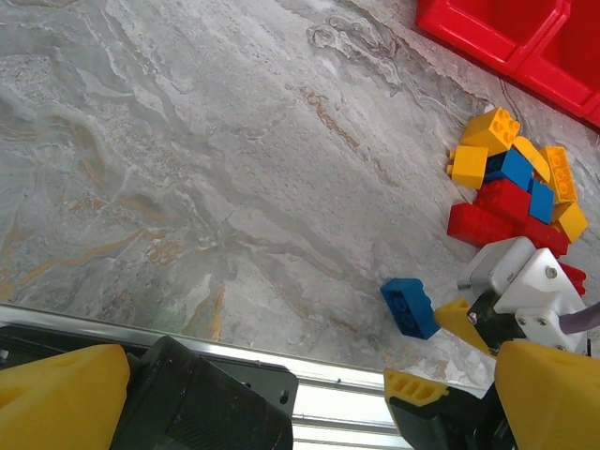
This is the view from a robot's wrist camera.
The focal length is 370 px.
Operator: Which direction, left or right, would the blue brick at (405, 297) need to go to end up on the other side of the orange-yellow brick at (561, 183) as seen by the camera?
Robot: right
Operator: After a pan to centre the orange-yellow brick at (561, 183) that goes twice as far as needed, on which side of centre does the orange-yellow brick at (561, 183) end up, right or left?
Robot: left
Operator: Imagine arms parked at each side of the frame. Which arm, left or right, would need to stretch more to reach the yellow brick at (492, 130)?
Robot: left
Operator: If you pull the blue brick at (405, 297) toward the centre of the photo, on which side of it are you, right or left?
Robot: left
